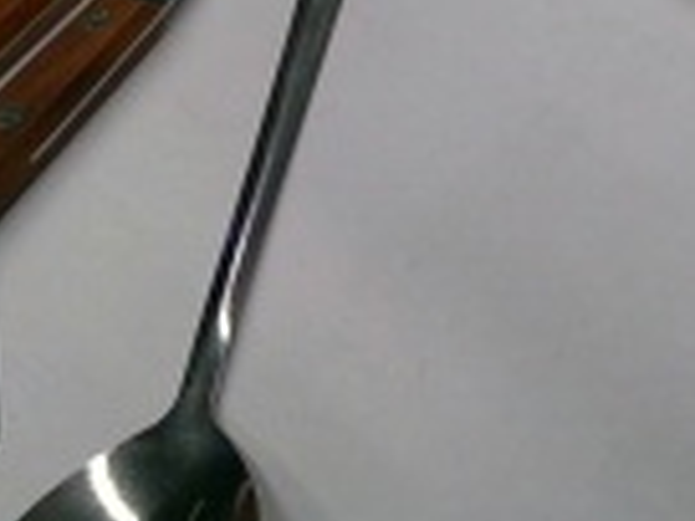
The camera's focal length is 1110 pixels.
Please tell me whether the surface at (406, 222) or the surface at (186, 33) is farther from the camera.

surface at (186, 33)

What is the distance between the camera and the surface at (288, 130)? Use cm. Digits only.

19.7

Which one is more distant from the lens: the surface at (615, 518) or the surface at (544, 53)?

surface at (544, 53)

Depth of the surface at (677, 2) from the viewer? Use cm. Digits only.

20.4

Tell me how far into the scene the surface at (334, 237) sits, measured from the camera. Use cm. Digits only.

18.2

